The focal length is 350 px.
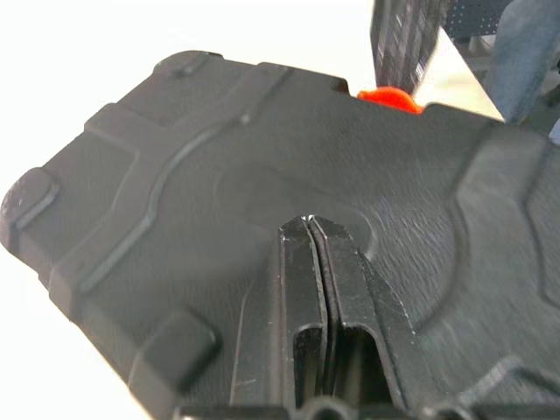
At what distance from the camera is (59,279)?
116 millimetres

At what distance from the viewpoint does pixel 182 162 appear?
13.5 centimetres

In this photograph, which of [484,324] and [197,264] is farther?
[197,264]

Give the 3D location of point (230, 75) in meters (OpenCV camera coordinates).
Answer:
(-0.023, -0.063, 0.162)

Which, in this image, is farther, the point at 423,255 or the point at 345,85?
the point at 345,85

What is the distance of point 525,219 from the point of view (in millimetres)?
97

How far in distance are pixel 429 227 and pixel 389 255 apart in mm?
15

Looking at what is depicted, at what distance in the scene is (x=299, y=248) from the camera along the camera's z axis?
79 millimetres

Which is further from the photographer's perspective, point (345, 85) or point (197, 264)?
point (345, 85)

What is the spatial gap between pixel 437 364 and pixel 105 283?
99mm

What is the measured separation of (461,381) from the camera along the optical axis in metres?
0.077

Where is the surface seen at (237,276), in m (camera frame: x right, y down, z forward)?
(-0.012, 0.020, 0.104)

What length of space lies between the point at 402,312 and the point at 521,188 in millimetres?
67

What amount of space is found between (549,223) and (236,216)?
0.092 m

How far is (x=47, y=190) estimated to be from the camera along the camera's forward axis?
0.142m

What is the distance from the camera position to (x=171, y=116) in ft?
0.505

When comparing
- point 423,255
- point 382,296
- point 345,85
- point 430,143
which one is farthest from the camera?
point 345,85

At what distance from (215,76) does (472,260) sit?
0.134 meters

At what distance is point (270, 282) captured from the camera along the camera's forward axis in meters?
0.070

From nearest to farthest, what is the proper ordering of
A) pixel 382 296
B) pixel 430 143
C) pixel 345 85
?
pixel 382 296, pixel 430 143, pixel 345 85

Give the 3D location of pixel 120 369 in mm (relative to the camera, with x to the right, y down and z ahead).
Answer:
(-46, 46, 99)

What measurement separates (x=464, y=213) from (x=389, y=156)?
30 millimetres

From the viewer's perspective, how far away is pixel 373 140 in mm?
121
